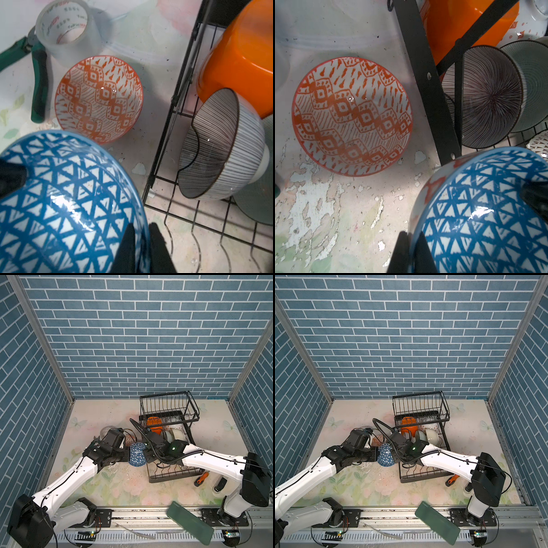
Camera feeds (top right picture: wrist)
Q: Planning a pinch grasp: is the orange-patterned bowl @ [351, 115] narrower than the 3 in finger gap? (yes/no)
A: no
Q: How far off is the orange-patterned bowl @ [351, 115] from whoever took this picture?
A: 20.1 cm
